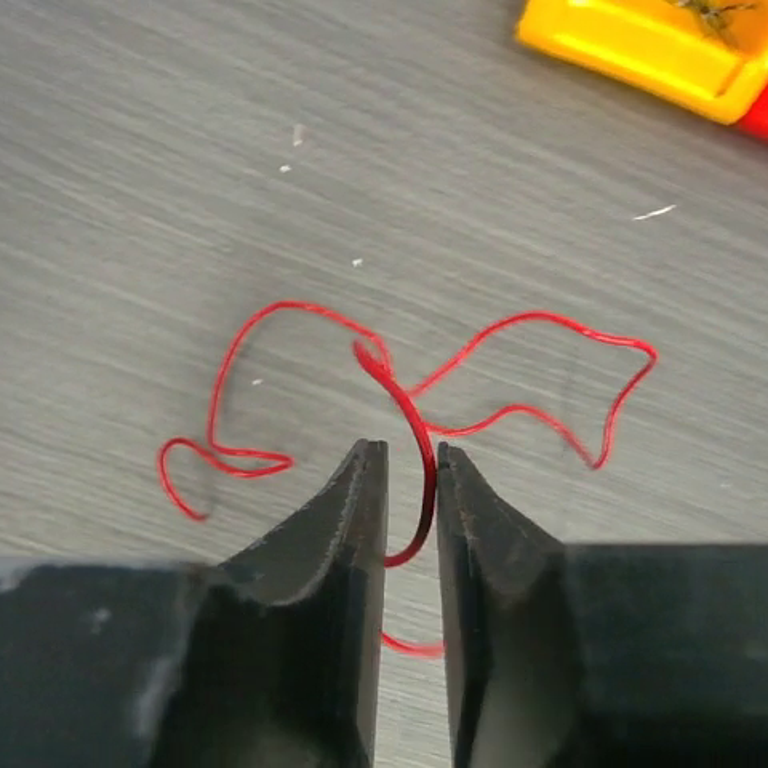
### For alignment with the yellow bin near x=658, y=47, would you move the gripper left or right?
right

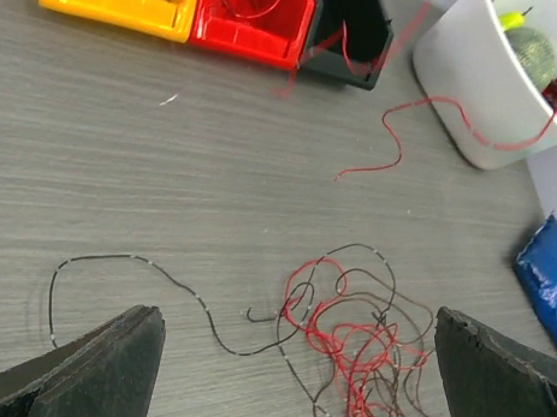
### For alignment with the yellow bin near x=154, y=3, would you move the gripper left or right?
left

